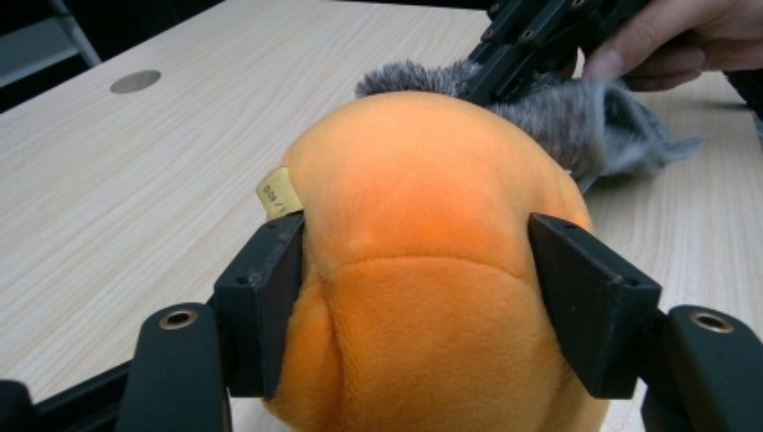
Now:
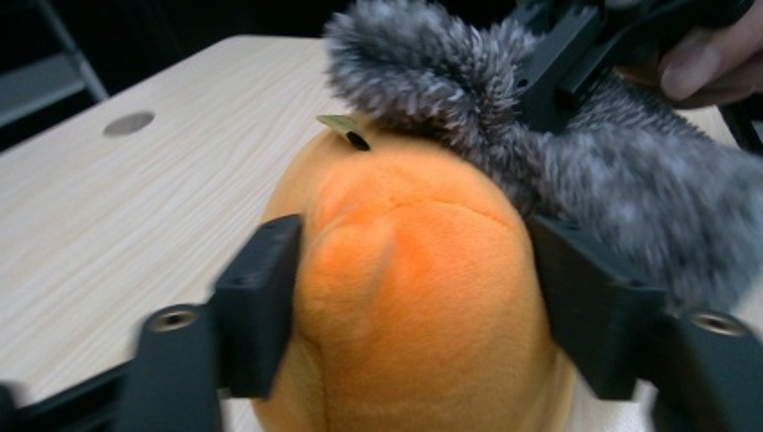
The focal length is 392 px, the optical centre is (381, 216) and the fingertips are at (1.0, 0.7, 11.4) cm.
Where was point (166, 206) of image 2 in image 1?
[181, 159]
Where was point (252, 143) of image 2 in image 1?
[264, 99]
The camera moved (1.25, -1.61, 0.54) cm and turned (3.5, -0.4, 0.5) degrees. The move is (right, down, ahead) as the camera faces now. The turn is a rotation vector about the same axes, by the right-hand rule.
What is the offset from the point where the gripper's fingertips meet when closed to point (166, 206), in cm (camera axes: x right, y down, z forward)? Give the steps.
In image 1: (181, 159)
Lens distortion: small
Corrected for the turn = (181, 159) rotated by (-3.5, 0.4, -0.5) degrees = (185, 185)
Disparity in y = 185 - 206 = -21 px
Pixels from centre = 185 - 216 = -31 px
Depth = (focal length * move down - pixels from centre * move ahead) / disparity = (392 * (-1.61) - (-31) * 0.54) / (-21) = (-631.12 - (-16.74)) / (-21) = -614.38 / (-21) = 29.3 cm
Right of the camera: about -16.3 cm
Down from the camera: about -0.8 cm
From the fingertips = (right, down, depth) - fingertips = (-16.3, -0.8, 29.3) - (1.0, 0.7, 11.4) = (-17.3, -1.5, 17.9) cm
Between the fingers? no
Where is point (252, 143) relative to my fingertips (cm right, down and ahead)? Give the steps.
In image 1: (264, 99)
Lens distortion: small
Corrected for the turn = (264, 99) rotated by (-3.5, 0.4, -0.5) degrees = (268, 126)
Disparity in y = 126 - 143 = -17 px
Pixels from centre = 126 - 216 = -90 px
Depth = (focal length * move down - pixels from centre * move ahead) / disparity = (392 * (-1.61) - (-90) * 0.54) / (-17) = (-631.12 - (-48.6)) / (-17) = -582.52 / (-17) = 34.3 cm
Right of the camera = (x - centre x) * depth / focal length = (252 - 381) * 34.3 / 392 = -11.3 cm
Down from the camera = (y - centre y) * depth / focal length = (143 - 216) * 34.3 / 392 = -6.4 cm
From the fingertips = (right, down, depth) - fingertips = (-11.3, -6.4, 34.3) - (1.0, 0.7, 11.4) = (-12.3, -7.1, 22.9) cm
Between the fingers? no
